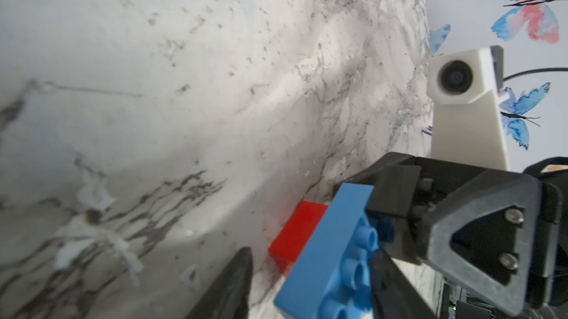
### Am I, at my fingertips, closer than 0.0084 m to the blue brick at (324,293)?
Nope

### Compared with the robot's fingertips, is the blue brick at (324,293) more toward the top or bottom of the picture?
Bottom

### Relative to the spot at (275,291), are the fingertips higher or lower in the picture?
Higher

